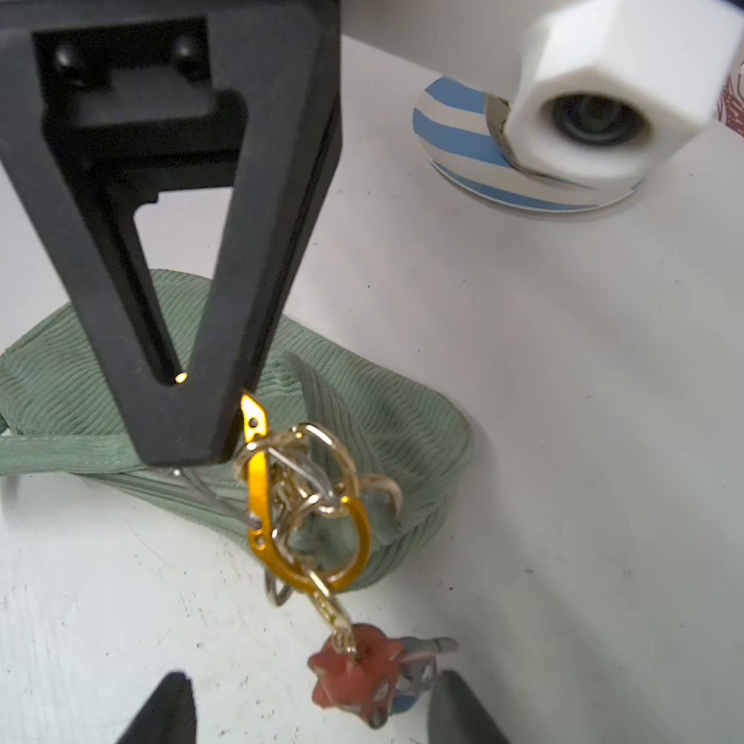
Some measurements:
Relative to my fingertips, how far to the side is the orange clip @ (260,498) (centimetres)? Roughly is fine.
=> left by 1 cm
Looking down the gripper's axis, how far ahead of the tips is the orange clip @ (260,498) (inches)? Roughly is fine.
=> 1 in
